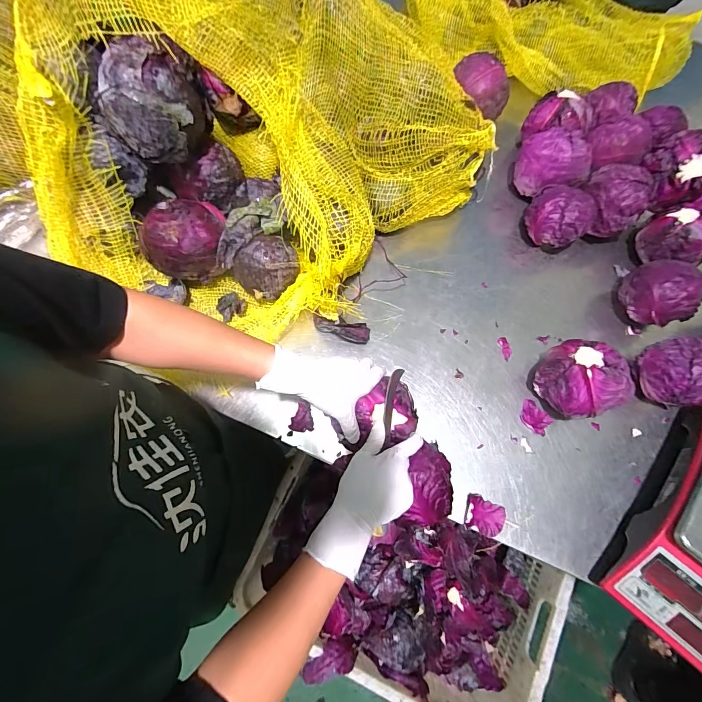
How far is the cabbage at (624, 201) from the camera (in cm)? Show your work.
Edges: (615, 164), (615, 237)
Real span ~ 13.1 cm
Span in the image = 237 - 164 = 73 px
Focal length ~ 350 px
Depth = focal length * real span / span in the image = 350 * 13.1 / 73 = 62.8 cm
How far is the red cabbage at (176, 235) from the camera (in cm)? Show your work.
Edges: (138, 228), (224, 228)
Real span ~ 13.4 cm
Span in the image = 224 - 138 = 86 px
Depth = focal length * real span / span in the image = 350 * 13.4 / 86 = 54.5 cm
